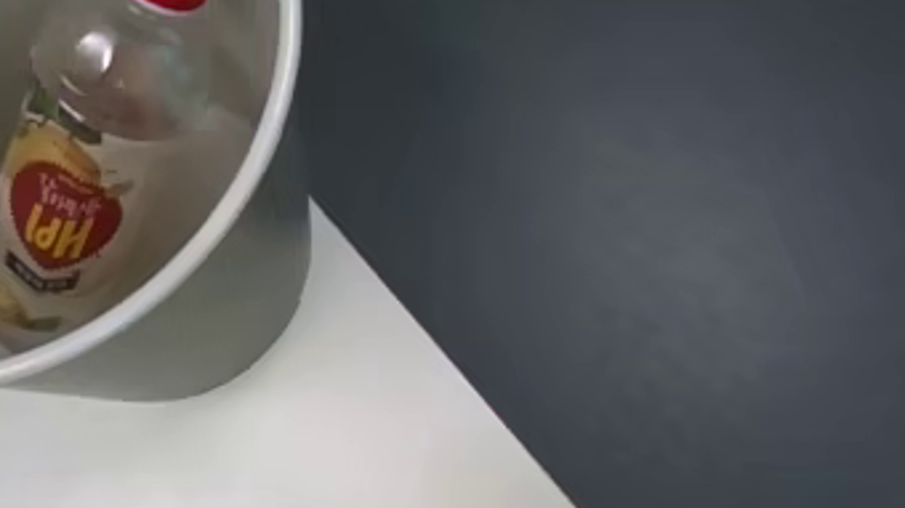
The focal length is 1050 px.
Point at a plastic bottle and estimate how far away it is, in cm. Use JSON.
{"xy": [97, 131], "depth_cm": 39.0}
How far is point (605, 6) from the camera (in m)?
1.340
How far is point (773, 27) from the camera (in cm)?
131.5
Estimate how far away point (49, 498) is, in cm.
50.6
